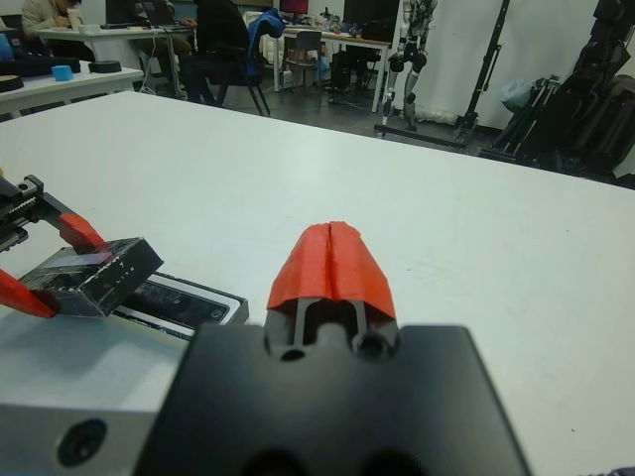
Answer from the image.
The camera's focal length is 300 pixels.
Distance between the surface at (560,244) and the surface at (151,224) please -> 52 cm
Distance from camera: which is greater, the surface at (560,244) or the surface at (4,246)? -> The surface at (560,244)
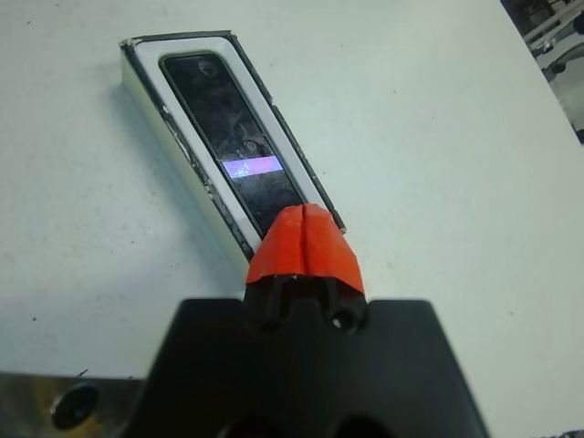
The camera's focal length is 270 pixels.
Distance between the surface at (222,206) and the surface at (289,200) please -> 3 cm
Distance from camera: which is greater, the surface at (303,89) or the surface at (289,200)? -> The surface at (303,89)
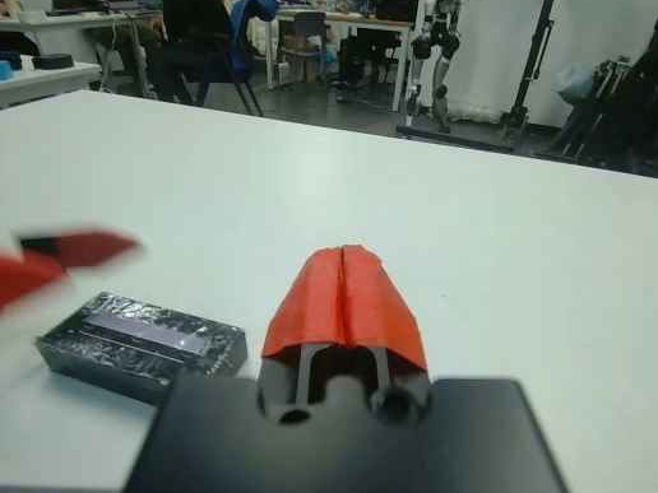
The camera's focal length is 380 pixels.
Distance between the surface at (476,1) and the surface at (47,120) please -> 315 cm
Distance from camera: which is greater, the surface at (179,288) or the surface at (453,10)? -> The surface at (453,10)
